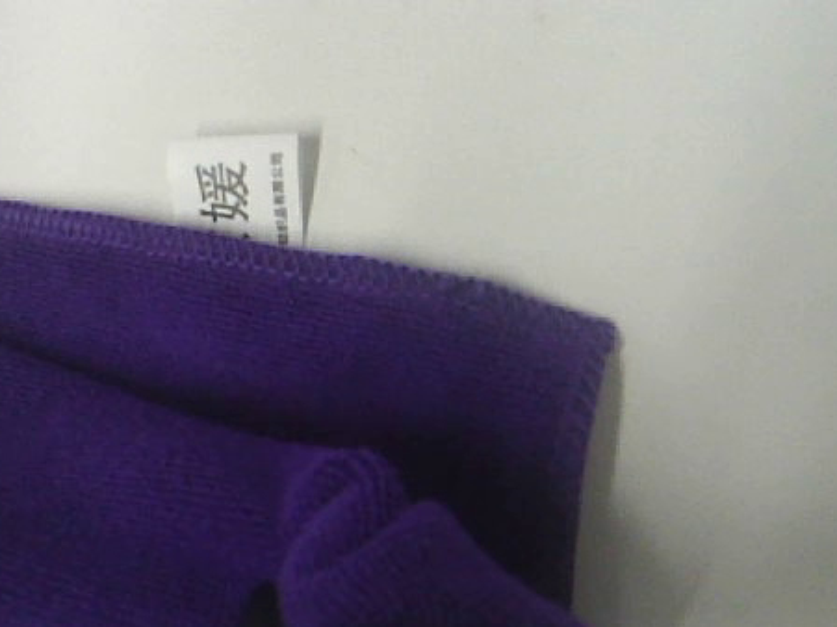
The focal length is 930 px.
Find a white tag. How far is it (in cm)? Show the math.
Position in the image: (245, 186)
Edges: (169, 188), (303, 188)
Span in the image = 303 - 169 = 134 px
Real span ~ 2.3 cm
Distance = focal length * real span / span in the image = 930 * 2.3 / 134 = 16.0 cm
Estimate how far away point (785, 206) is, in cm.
13.6
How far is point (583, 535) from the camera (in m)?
0.143
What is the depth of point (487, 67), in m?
0.146
